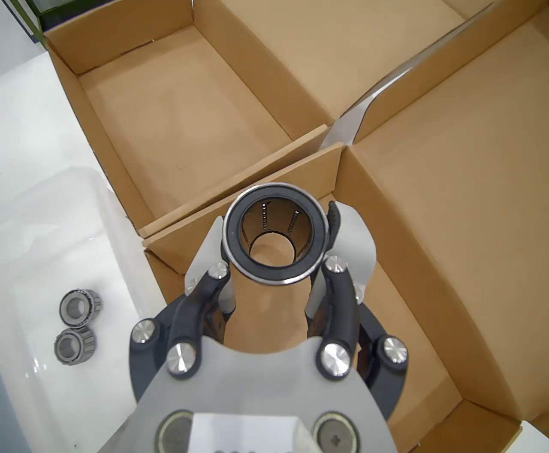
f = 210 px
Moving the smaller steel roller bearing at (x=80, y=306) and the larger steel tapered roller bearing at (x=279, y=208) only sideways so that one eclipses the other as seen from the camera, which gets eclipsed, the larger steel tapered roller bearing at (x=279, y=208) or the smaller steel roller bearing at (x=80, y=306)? the smaller steel roller bearing
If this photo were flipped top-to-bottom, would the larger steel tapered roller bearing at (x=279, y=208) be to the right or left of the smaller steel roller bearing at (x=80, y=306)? right
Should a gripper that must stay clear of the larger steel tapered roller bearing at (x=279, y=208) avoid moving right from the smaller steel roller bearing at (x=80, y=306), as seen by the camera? yes
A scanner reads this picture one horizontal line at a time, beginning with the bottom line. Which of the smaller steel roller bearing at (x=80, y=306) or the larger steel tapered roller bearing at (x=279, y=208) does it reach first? the smaller steel roller bearing
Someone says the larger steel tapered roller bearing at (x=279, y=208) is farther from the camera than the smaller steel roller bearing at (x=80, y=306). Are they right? no
